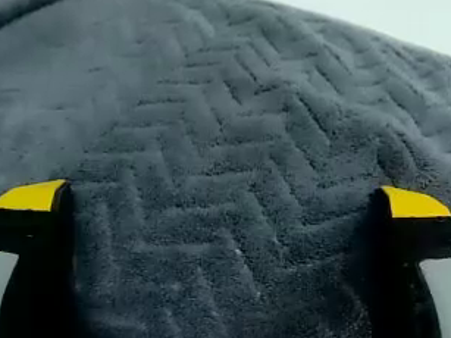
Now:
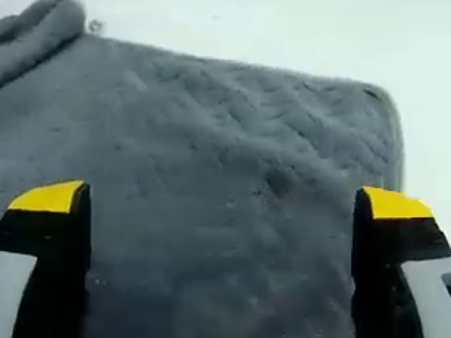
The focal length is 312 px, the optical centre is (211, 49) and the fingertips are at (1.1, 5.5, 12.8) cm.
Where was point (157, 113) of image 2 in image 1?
[232, 61]
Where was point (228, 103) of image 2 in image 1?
[315, 59]
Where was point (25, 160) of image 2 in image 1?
[52, 109]
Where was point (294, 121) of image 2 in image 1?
[394, 90]
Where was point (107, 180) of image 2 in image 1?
[162, 137]
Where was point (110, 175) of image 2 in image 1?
[166, 132]
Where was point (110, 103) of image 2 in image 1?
[163, 40]
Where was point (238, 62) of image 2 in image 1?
[316, 13]
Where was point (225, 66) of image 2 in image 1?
[302, 16]
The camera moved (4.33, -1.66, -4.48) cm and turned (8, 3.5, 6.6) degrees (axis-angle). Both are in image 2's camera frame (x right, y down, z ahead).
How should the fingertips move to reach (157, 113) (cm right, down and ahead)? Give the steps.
Same point in image 1: (232, 61)
Lens distortion: small
Without the rotation = (232, 61) rotated by (-8, -3.5, -6.6) degrees = (217, 104)
Disparity in x = 217 - 157 = 60 px
Pixels from centre = 217 - 211 = 6 px
Depth = (focal length * move right - pixels from centre * move ahead) / disparity = (312 * 4.33 - 6 * (-4.48)) / 60 = (1350.96 - (-26.88)) / 60 = 1377.84 / 60 = 23.0 cm
Right of the camera ≈ -4.1 cm
Down from the camera ≈ 4.9 cm
Offset = (right, down, depth) - fingertips = (-4.1, 4.9, 23.0) - (1.1, 5.5, 12.8) = (-5.2, -0.6, 10.2) cm
Is that point where the fingertips would close? no
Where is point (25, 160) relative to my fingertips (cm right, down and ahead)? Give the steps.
Same point in image 1: (52, 109)
Lens distortion: too large to triangulate
Depth by eye ≈ 18.6 cm
Right of the camera ≈ -13.5 cm
Down from the camera ≈ 8.1 cm
Offset = (right, down, depth) - fingertips = (-13.5, 8.1, 18.6) - (1.1, 5.5, 12.8) = (-14.6, 2.6, 5.8) cm
Is that point where the fingertips would close? no
